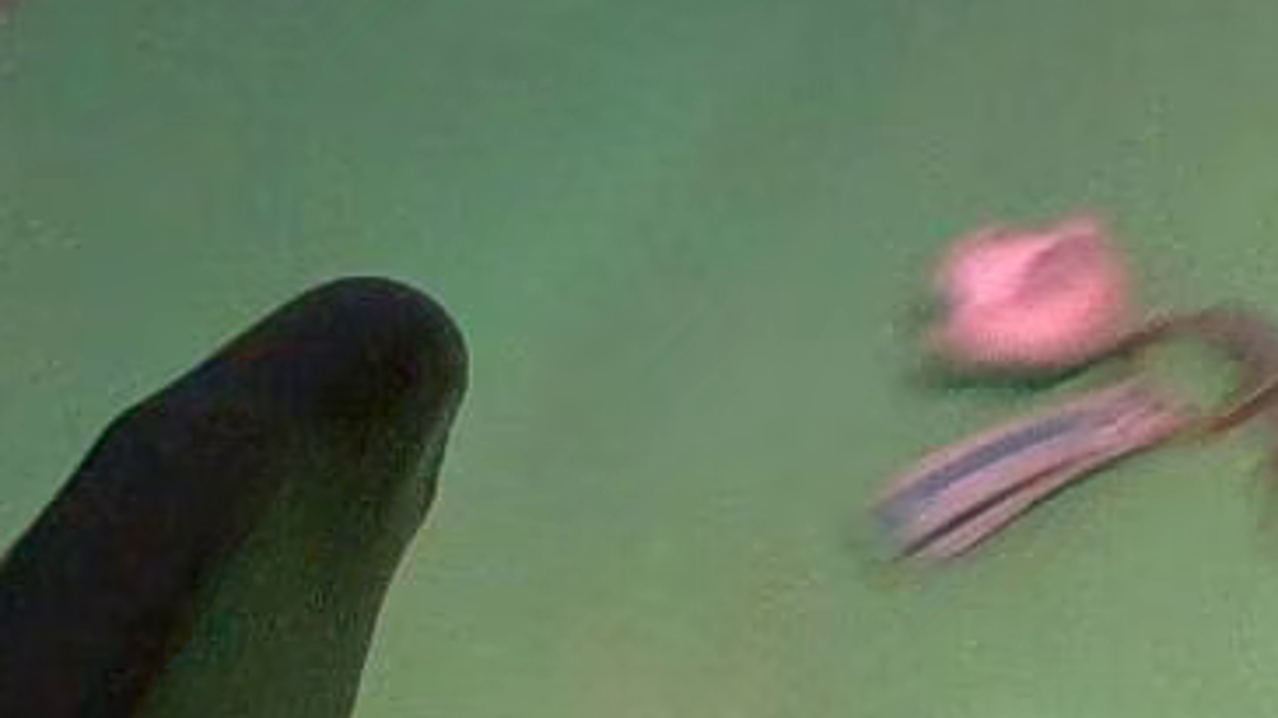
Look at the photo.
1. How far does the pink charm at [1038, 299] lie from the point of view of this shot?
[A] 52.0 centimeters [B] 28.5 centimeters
B
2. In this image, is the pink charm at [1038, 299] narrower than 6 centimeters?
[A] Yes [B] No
A
